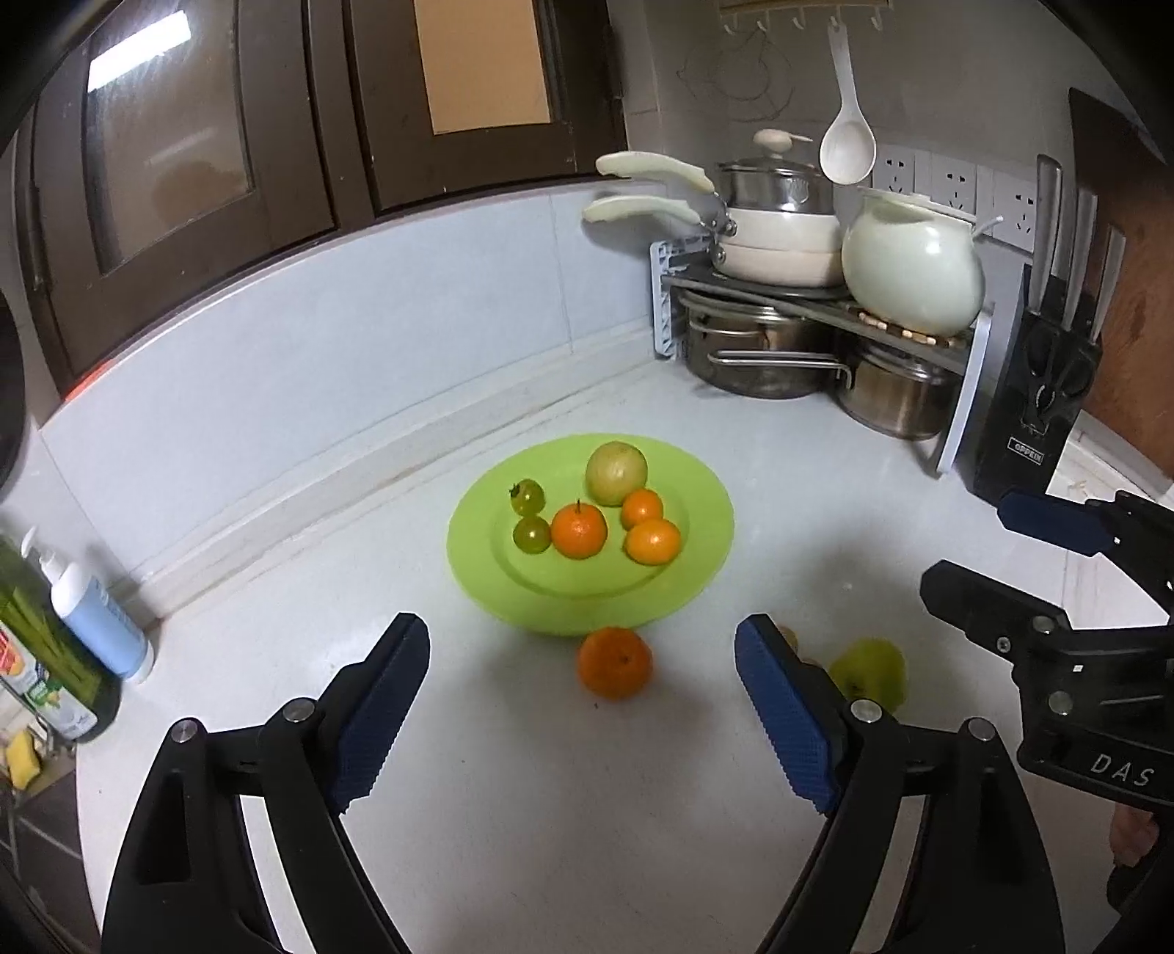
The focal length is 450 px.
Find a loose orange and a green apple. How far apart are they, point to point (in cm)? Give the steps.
Loose orange: at (615, 663), depth ≈ 22.9 cm
Green apple: at (870, 670), depth ≈ 18.8 cm
Gap in the image plane ≈ 13.2 cm
Depth gap = 22.9 − 18.8 = 4.1 cm
Straight-line distance = √(gap in the image plane² + depth gap²) = √(13.2² + 4.1²) = 13.8 cm
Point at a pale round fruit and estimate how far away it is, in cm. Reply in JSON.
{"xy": [617, 474], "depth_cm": 34.3}
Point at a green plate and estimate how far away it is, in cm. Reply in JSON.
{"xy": [705, 566], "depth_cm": 29.3}
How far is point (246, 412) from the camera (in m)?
0.325
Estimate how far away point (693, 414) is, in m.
0.476
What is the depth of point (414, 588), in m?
0.328
